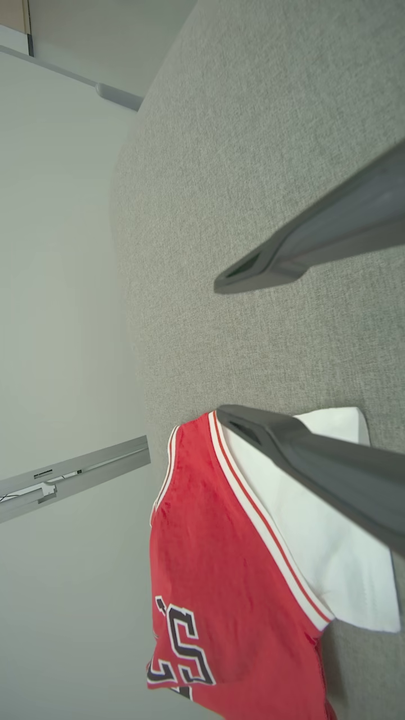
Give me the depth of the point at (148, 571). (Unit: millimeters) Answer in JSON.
{"estimate_mm": 690}
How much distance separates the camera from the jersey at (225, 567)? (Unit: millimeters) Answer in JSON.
{"estimate_mm": 220}
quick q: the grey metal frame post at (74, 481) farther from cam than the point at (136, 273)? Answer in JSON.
{"estimate": true}
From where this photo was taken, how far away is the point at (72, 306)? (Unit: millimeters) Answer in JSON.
{"estimate_mm": 652}
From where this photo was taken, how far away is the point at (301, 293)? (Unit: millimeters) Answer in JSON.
{"estimate_mm": 183}
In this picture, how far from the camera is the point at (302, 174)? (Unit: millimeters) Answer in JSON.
{"estimate_mm": 174}
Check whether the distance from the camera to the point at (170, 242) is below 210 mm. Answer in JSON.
{"estimate": false}
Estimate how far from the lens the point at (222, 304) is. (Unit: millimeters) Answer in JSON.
{"estimate_mm": 241}
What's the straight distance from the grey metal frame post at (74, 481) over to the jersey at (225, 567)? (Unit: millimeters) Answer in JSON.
{"estimate_mm": 512}
